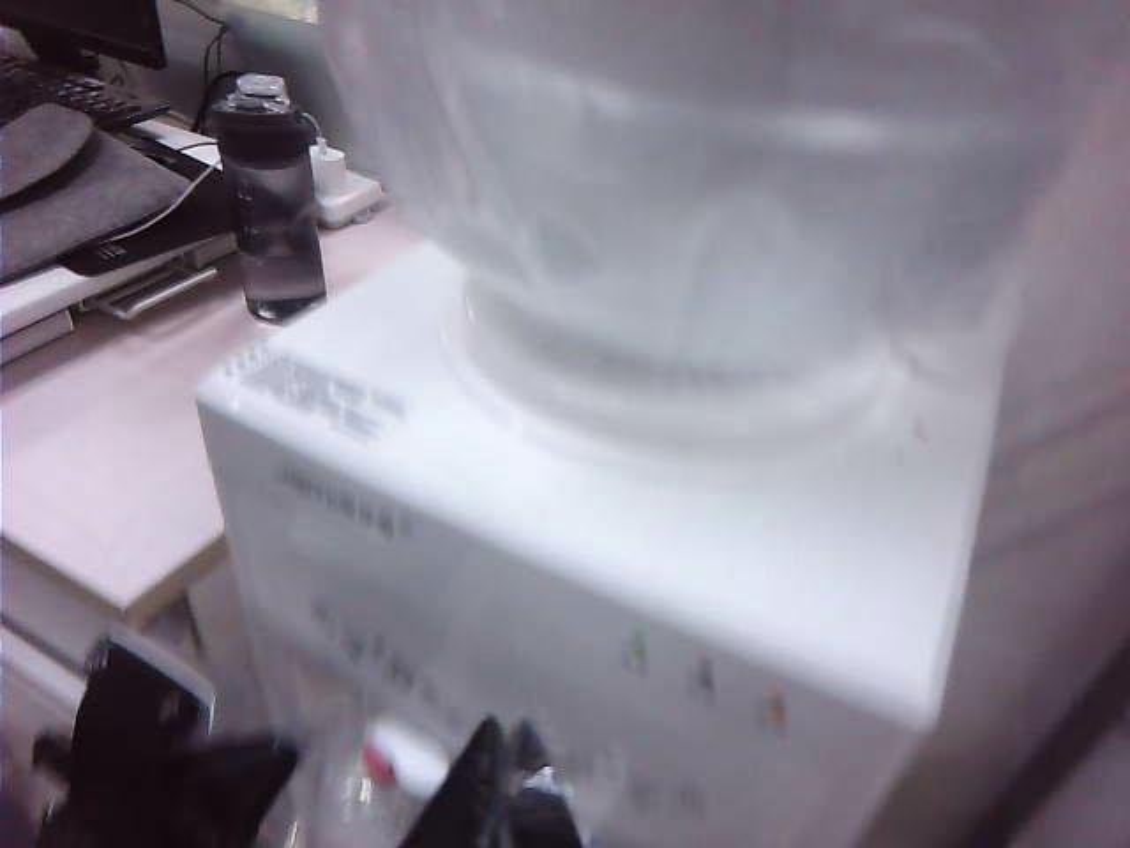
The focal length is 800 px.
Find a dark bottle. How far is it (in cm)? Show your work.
Location: (260, 128)
Edge pixels: (232, 203), (313, 188)
Size in pixels = sqrt((313 - 232)^2 + (203 - 188)^2) = 82 px
Real size ≈ 6.6 cm
Depth = focal length * real size / size in pixels = 800 * 6.6 / 82 = 64.4 cm
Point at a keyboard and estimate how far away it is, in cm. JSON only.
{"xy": [29, 83], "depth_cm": 87.8}
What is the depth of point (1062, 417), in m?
0.47
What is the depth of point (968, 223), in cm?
23.4
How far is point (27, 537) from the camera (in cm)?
51.2
